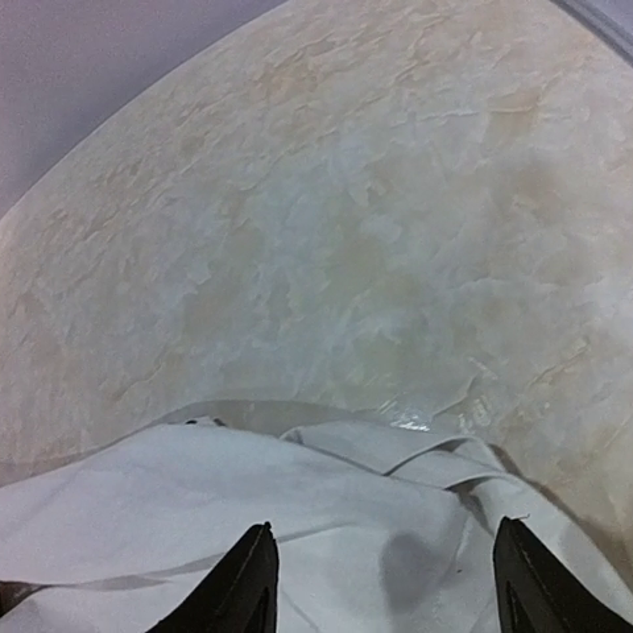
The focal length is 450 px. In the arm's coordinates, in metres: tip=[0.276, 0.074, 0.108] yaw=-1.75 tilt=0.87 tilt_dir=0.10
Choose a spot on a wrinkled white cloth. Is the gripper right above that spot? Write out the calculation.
Wrinkled white cloth: pixel (385, 514)
Spot straight below the gripper: (451, 521)
Offset right in the image ~ -0.026 m
Offset up in the image ~ 0.003 m
Image right, in the arm's axes = (cos(yaw), sin(yaw)) = (cos(-1.75), sin(-1.75)) = (-0.178, -0.984)
Image up, in the arm's axes = (-sin(yaw), cos(yaw)) = (0.984, -0.178)
Move = offset right * image right + offset up * image up = -0.026 * (-0.178, -0.984) + 0.003 * (0.984, -0.178) = (0.008, 0.025) m
Goal = tip + move = (0.276, 0.074) + (0.008, 0.025) = (0.284, 0.099) m
Length of the move = sqrt(0.008**2 + 0.025**2) = 0.026 m
Lined up (within 0.02 m)? 0.026 >= 0.02, so no
